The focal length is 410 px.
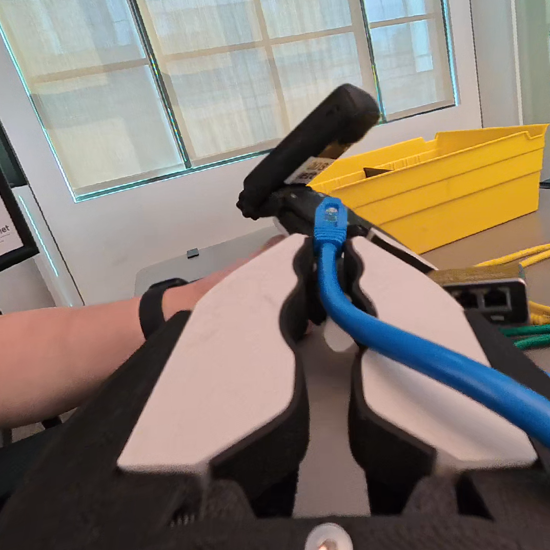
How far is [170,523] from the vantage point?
6.1 centimetres

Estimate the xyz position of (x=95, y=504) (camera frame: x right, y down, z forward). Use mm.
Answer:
(-24, 32, 64)

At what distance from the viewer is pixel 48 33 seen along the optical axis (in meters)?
2.55

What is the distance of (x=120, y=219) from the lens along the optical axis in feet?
9.19

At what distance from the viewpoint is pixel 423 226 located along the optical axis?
1.412 feet

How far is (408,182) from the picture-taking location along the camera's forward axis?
40.5 centimetres

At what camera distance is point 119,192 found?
276.7 centimetres

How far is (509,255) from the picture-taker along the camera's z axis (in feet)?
1.19

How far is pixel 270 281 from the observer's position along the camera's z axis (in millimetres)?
107

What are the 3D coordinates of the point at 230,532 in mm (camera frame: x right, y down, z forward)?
(-5, 32, 55)

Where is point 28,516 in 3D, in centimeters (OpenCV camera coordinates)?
(-3.3, 3.3, 6.4)

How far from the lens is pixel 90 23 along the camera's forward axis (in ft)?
8.47
